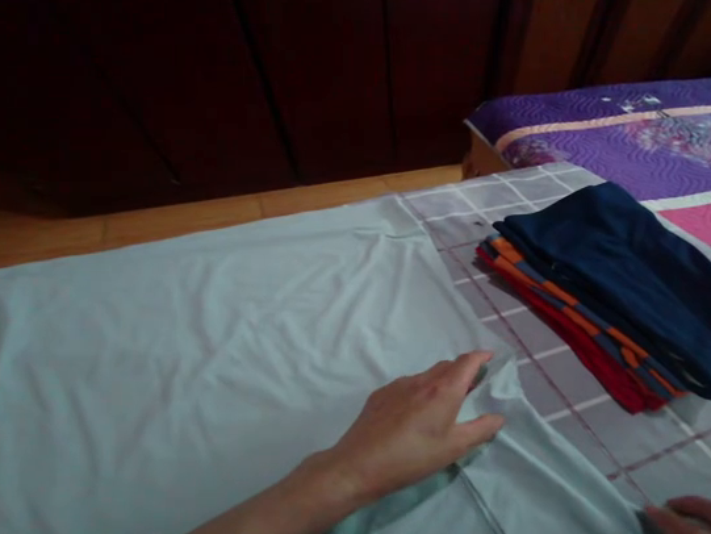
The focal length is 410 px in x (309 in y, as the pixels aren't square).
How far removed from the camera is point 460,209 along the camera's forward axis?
19.27 inches

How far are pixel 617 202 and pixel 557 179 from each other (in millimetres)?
147

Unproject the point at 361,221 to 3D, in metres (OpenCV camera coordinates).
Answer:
(0.009, -0.071, 0.493)

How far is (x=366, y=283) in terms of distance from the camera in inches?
16.77

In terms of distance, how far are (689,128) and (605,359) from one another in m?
1.030

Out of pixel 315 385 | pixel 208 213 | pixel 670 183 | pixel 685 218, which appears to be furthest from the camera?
pixel 208 213

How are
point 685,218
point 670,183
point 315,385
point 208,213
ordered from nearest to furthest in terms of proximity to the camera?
point 315,385 < point 685,218 < point 670,183 < point 208,213

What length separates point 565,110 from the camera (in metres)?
0.970

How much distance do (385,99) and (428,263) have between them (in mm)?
1220

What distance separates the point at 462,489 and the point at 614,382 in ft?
0.518

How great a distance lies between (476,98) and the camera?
140.3cm

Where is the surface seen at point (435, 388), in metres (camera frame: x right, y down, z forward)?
(0.052, 0.105, 0.265)

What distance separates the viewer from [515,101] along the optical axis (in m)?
1.029

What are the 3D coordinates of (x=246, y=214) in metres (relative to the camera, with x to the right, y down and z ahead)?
(-0.379, -0.257, 1.645)

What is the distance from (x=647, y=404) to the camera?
0.943 feet

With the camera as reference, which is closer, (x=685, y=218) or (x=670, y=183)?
(x=685, y=218)

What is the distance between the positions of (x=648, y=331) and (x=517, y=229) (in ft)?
0.561

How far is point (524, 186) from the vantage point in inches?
20.23

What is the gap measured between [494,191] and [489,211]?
52 millimetres

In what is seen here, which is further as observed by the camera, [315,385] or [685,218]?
[685,218]

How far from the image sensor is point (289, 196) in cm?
168.8

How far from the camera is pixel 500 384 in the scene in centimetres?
31.1
